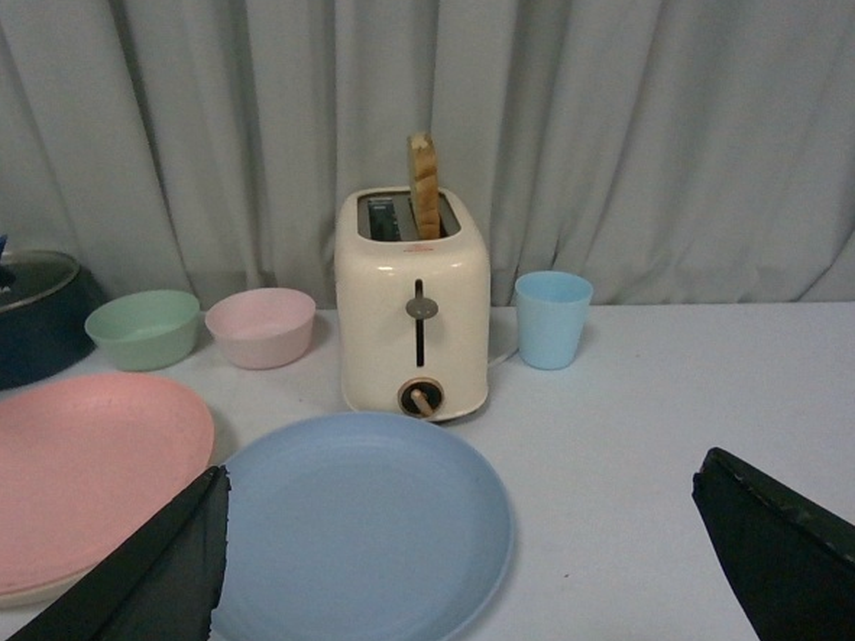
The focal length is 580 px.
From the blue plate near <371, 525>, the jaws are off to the right as seen in the photo.
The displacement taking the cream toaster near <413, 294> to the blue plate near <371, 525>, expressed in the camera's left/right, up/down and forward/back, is 3.1 centimeters to the left, 17.1 centimeters down and 2.6 centimeters back.
